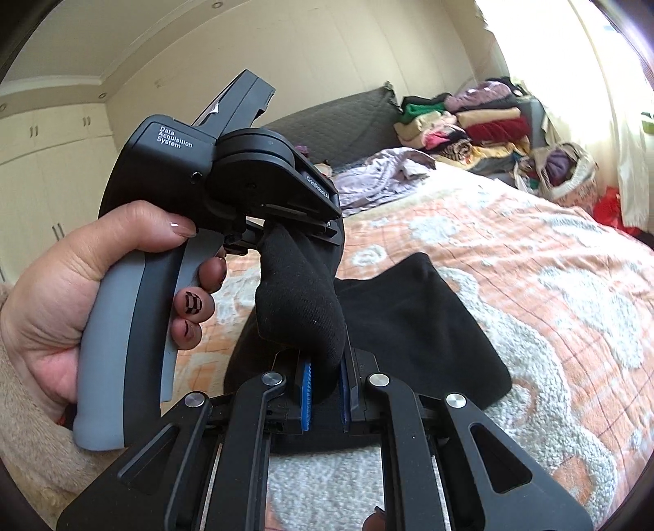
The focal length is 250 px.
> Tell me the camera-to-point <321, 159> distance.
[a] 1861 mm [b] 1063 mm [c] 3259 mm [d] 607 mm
a
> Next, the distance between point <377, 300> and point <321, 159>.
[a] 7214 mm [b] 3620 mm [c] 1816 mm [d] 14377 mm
c
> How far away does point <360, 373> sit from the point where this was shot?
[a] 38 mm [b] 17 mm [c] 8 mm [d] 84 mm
d
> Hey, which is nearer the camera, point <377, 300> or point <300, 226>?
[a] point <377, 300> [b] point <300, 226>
b
